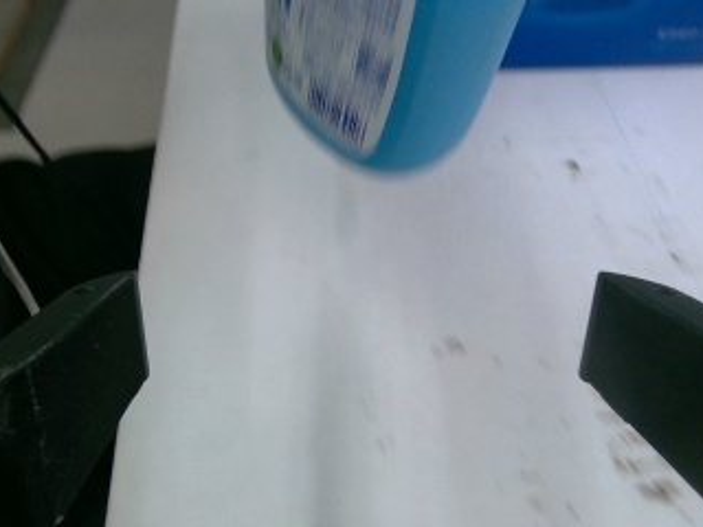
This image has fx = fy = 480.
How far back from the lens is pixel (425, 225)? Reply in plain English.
That's 27.5 centimeters.
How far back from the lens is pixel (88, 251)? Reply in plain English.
That's 36.0 centimeters.
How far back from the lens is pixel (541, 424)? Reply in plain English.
That's 22.5 centimeters.
